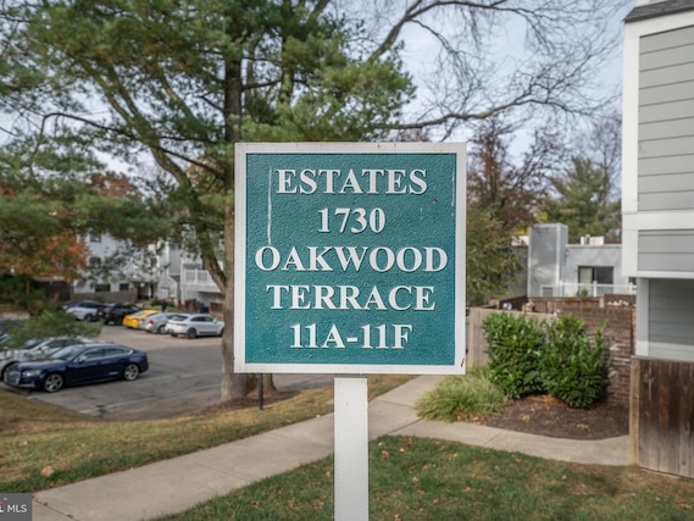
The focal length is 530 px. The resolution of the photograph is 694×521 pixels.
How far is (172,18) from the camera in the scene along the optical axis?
818 cm

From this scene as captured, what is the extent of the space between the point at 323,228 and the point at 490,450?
180 inches

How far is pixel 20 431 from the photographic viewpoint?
7587 millimetres

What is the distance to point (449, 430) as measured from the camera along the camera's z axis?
7.20 meters

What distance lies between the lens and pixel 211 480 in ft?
17.0

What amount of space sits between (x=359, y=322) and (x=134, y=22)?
23.8 feet

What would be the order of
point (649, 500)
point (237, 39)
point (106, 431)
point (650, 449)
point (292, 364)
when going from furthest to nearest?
point (237, 39), point (106, 431), point (650, 449), point (649, 500), point (292, 364)

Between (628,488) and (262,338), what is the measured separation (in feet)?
14.8

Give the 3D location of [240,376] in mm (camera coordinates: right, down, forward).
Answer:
(-2412, 2631, 12038)

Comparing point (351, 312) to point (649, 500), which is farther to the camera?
point (649, 500)

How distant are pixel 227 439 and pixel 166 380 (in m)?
11.9

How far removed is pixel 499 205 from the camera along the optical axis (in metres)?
25.7

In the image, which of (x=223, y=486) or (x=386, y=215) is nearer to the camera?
(x=386, y=215)

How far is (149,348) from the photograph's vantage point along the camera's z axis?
2458 cm

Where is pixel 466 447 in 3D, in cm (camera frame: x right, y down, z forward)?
(142, 222, 635)

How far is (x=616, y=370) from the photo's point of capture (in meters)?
8.57

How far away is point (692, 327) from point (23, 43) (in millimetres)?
10827

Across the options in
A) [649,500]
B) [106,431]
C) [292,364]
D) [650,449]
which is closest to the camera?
[292,364]

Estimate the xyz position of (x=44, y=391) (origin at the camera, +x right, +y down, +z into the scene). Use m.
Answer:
(-8.88, 3.83, 15.46)

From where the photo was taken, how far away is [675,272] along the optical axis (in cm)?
595

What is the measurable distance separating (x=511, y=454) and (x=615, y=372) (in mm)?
3413

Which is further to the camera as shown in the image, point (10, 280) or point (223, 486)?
point (10, 280)

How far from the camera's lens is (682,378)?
5786mm
